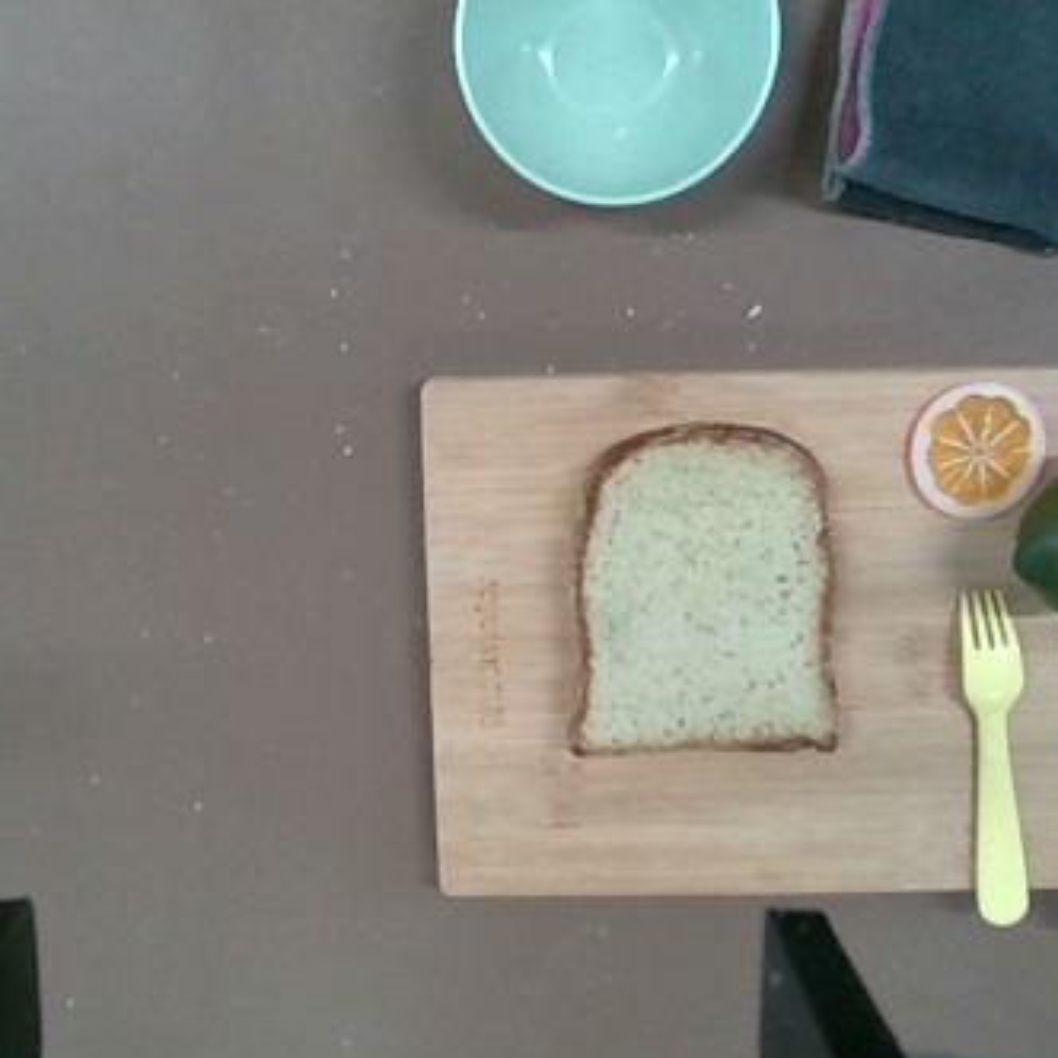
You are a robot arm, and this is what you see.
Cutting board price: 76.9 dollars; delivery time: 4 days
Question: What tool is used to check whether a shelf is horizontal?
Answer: A spirit level

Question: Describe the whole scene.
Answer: A wooden board on a brownish-grey surface holds what looks like a slice of bread, an orange citrus slice, a yellow fork and part of a dark green object. Above the board are a pale turquoise bowl and a folded dark blue-grey cloth. Small pale specks are scattered over the surface, and dark gripper parts show at the bottom edge.

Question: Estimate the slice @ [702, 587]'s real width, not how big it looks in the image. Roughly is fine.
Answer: 11 cm

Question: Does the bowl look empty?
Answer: Yes, it does.

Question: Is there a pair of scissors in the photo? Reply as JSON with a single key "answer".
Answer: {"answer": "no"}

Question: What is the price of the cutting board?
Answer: The cutting board costs 76.9 dollars.

